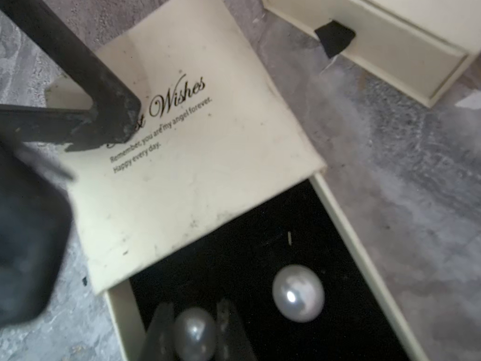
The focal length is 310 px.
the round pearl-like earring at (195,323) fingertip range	9 mm
